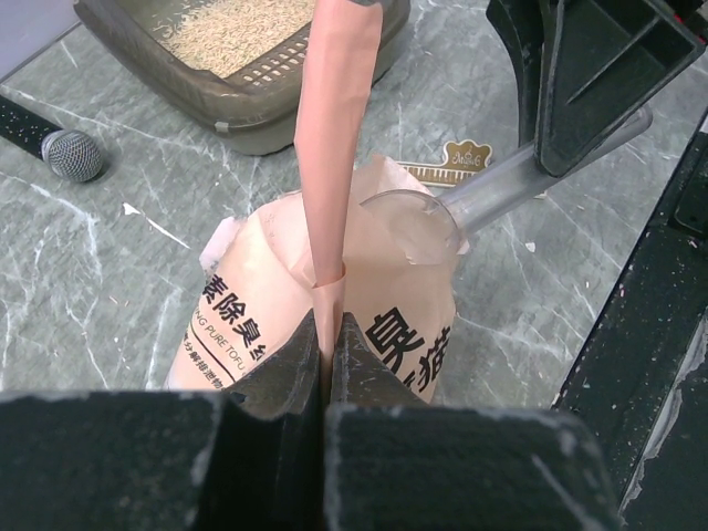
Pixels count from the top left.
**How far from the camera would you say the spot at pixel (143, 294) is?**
~38.9 cm

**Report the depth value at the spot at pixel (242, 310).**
~16.3 cm

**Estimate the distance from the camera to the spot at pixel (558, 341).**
~34.0 cm

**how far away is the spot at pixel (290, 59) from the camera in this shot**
~39.7 cm

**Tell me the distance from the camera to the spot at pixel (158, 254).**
~40.6 cm

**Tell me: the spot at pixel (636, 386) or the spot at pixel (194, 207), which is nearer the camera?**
the spot at pixel (636, 386)

